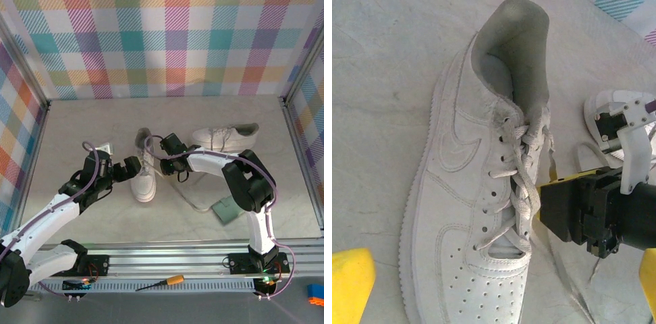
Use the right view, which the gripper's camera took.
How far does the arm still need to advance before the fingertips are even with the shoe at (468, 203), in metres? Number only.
0.091
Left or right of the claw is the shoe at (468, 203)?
left
